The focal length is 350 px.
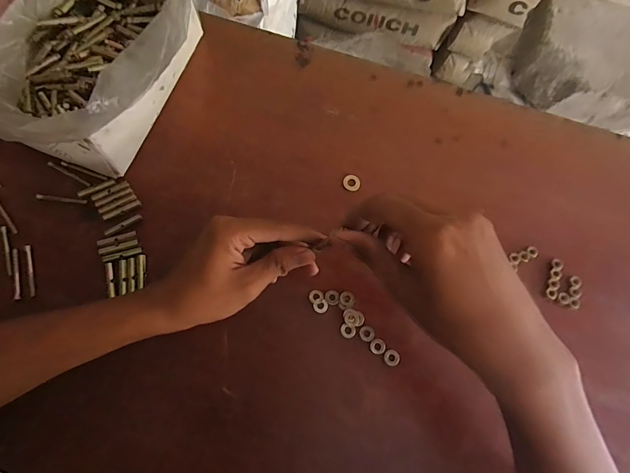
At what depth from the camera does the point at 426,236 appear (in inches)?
8.43

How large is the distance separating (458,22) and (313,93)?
811 mm

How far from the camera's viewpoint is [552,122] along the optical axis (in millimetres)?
423

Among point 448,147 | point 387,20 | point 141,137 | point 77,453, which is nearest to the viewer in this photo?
point 77,453

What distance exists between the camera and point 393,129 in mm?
388

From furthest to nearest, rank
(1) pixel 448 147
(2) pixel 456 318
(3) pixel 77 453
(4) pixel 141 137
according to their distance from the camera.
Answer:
(1) pixel 448 147, (4) pixel 141 137, (3) pixel 77 453, (2) pixel 456 318

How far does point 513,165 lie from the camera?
0.40 metres

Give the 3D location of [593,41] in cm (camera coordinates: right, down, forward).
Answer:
(44.8, -31.8, 63.4)

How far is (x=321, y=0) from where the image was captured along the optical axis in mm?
942

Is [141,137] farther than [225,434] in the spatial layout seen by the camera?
Yes

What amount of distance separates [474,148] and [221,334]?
32.0cm

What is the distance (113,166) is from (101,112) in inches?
2.75

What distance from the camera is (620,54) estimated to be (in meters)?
0.63

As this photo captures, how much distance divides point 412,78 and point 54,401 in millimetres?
463

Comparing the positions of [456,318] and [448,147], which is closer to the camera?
[456,318]

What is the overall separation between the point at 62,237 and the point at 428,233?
314 millimetres

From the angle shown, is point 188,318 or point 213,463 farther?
point 213,463

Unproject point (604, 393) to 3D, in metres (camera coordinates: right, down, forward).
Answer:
(0.258, 0.142, 0.352)

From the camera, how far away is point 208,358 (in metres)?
0.30

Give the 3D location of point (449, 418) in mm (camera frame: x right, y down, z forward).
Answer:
(115, 159, 324)

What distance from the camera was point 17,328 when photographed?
0.25m

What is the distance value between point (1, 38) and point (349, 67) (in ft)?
1.11

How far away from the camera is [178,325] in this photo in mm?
264
